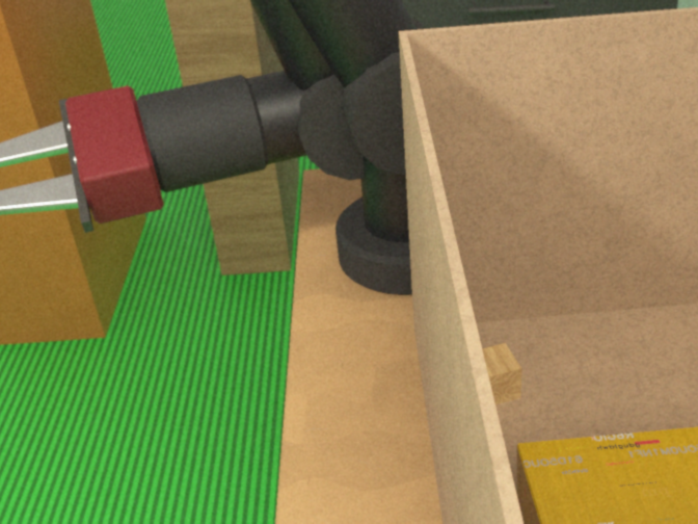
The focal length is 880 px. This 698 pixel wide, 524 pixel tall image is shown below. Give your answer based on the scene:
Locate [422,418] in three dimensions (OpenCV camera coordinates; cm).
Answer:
(4.6, 9.9, 55.4)

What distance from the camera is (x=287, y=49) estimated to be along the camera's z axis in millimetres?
595

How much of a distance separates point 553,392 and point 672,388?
0.076 meters

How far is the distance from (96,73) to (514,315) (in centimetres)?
160.7

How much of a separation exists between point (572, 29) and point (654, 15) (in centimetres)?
4.7

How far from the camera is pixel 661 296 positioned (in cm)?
61.4

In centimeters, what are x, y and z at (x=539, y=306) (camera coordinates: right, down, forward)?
(13.5, 3.1, 61.5)

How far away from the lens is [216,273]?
2.102m

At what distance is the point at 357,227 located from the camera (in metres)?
0.678

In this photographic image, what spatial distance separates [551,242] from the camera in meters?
0.584

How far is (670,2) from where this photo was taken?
4.821 feet

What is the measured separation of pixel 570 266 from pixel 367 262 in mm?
149

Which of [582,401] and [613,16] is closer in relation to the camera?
[613,16]

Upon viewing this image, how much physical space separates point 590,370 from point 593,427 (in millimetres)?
52

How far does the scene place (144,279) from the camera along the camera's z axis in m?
2.109

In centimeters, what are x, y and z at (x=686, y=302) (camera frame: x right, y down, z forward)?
(24.1, 2.9, 61.7)

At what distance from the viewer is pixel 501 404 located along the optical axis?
0.554 meters

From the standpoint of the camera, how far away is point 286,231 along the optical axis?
2.040 meters

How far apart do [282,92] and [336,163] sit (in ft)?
0.207
